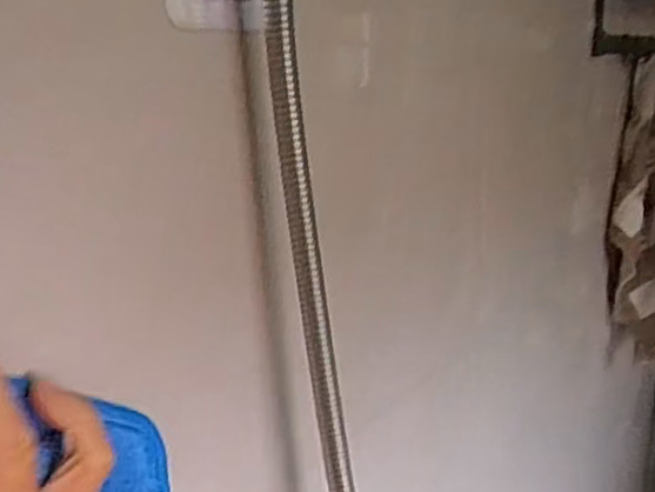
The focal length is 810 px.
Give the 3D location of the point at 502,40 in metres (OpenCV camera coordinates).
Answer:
(0.223, -0.261, 1.024)

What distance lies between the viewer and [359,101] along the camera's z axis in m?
1.112

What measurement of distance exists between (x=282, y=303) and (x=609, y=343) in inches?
30.03

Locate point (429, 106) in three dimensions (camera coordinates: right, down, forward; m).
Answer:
(0.138, -0.188, 1.085)

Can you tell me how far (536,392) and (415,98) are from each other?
1.421ft

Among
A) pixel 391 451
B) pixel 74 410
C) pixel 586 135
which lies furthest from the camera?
pixel 391 451

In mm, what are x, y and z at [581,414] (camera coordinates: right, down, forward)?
(366, 243, 1159)

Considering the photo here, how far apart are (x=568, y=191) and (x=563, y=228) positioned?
0.047 m

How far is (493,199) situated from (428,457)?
15.22 inches

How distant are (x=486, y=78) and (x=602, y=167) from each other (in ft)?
0.630

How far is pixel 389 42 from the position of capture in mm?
1071

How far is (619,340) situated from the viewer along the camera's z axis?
107.7cm

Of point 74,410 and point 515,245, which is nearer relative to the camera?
point 74,410

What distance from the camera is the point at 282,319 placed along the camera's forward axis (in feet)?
1.441

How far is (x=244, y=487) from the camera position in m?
0.434

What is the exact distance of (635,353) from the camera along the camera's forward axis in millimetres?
1193

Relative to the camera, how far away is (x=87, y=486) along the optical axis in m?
0.291

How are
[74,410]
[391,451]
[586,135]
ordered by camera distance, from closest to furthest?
[74,410], [586,135], [391,451]

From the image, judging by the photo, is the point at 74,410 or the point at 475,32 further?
the point at 475,32

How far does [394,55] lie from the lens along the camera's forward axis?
1073 mm

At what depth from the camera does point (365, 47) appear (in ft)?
3.551

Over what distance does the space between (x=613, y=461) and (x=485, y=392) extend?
1.093 feet

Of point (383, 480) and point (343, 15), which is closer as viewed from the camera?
point (343, 15)
